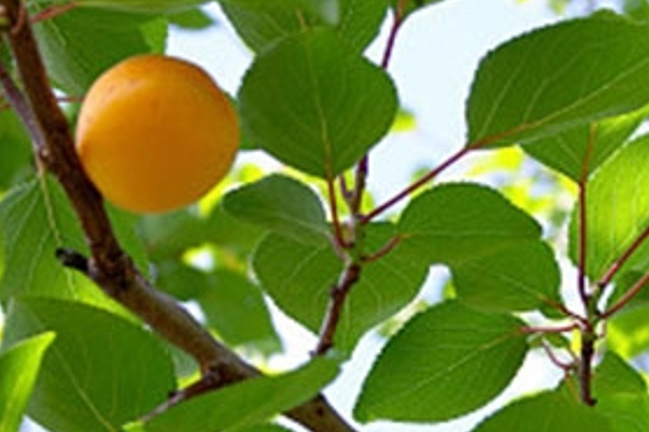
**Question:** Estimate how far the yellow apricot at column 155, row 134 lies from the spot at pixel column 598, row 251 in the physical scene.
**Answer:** 17.3 cm

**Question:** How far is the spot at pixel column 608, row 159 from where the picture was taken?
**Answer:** 75.3 cm

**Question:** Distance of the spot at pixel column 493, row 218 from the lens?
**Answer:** 67.5 cm

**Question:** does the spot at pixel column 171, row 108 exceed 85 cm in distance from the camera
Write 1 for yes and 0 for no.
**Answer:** 0

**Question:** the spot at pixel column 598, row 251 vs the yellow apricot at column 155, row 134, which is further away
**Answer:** the spot at pixel column 598, row 251

